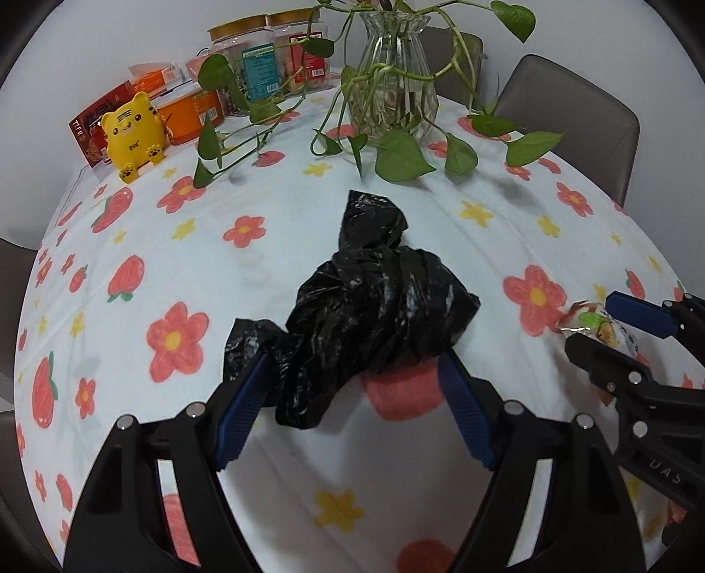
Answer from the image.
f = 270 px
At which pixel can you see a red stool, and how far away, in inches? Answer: not visible
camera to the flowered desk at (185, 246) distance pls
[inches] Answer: approx. 7 inches
